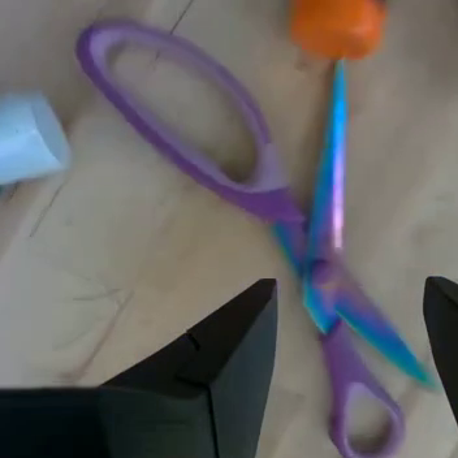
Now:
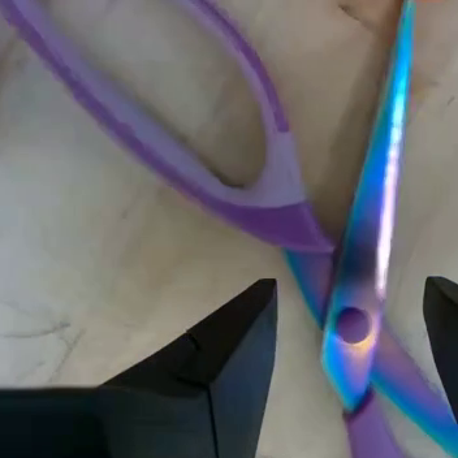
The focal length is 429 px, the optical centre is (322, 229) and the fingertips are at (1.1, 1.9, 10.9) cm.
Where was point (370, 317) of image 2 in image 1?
[333, 266]
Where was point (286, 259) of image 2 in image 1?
[273, 227]
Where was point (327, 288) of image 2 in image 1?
[302, 246]
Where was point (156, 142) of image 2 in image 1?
[185, 151]
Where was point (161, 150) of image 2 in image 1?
[188, 156]
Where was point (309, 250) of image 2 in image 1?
[288, 220]
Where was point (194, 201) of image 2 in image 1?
[211, 190]
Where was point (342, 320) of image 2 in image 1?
[314, 269]
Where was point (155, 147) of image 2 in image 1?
[184, 154]
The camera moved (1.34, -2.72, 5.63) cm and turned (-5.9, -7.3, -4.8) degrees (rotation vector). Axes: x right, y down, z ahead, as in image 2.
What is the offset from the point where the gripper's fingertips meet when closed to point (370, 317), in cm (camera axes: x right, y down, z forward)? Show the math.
Same point in image 1: (333, 266)
Lens distortion: small
With the camera's turn undone = (333, 266) rotated by (5.9, 7.3, 4.8) degrees = (387, 225)
Shift in y = 225 - 317 = -92 px
Pixels from centre = 225 - 229 = -4 px
Depth = (focal length * move down - pixels from centre * move ahead) / shift = (429 * (-2.72) - (-4) * 5.63) / (-92) = (-1166.88 - (-22.52)) / (-92) = -1144.36 / (-92) = 12.4 cm
Right of the camera = (x - centre x) * depth / focal length = (370 - 322) * 12.4 / 429 = 1.4 cm
Down from the camera = (y - centre y) * depth / focal length = (317 - 229) * 12.4 / 429 = 2.5 cm
From the fingertips = (right, down, depth) - fingertips = (1.4, 2.5, 12.4) - (1.1, 1.9, 10.9) = (0.3, 0.6, 1.5) cm
Would the fingertips close on that exact spot? maybe
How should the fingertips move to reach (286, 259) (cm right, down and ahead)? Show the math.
Same point in image 1: (273, 227)
Lens distortion: small
With the camera's turn undone = (273, 227) rotated by (5.9, 7.3, 4.8) degrees = (330, 181)
Shift in y = 181 - 259 = -78 px
Pixels from centre = 181 - 229 = -48 px
Depth = (focal length * move down - pixels from centre * move ahead) / shift = (429 * (-2.72) - (-48) * 5.63) / (-78) = (-1166.88 - (-270.24)) / (-78) = -896.64 / (-78) = 11.5 cm
Right of the camera = (x - centre x) * depth / focal length = (286 - 322) * 11.5 / 429 = -1.0 cm
Down from the camera = (y - centre y) * depth / focal length = (259 - 229) * 11.5 / 429 = 0.8 cm
From the fingertips = (right, down, depth) - fingertips = (-1.0, 0.8, 11.5) - (1.1, 1.9, 10.9) = (-2.1, -1.1, 0.6) cm
Would the fingertips close on that exact spot? maybe
